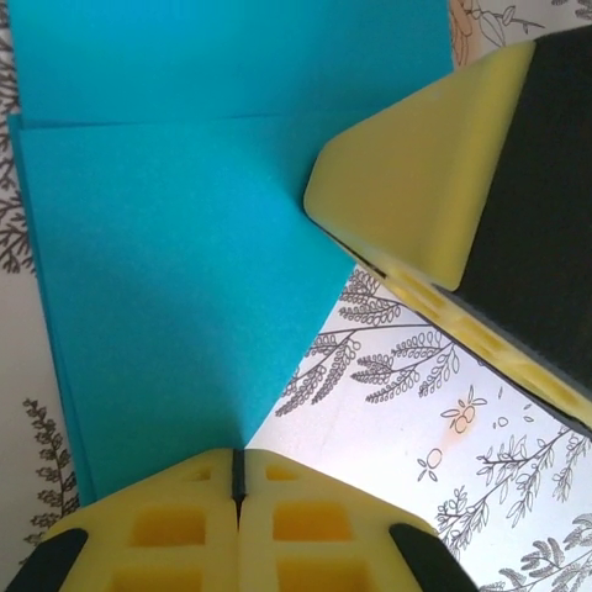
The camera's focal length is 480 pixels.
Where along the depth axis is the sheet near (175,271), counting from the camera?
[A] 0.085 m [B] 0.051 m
A
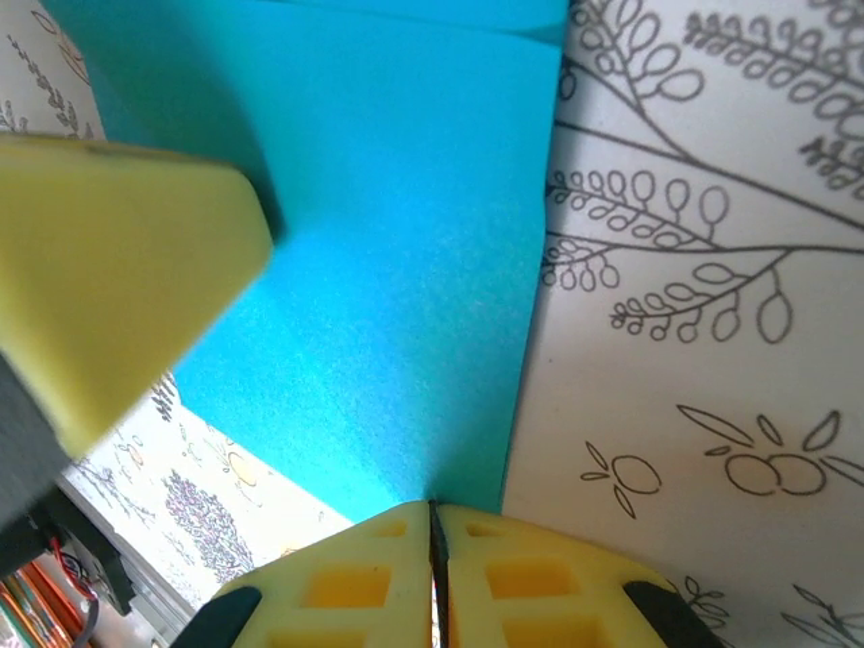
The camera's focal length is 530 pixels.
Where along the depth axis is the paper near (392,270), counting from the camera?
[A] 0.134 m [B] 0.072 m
B
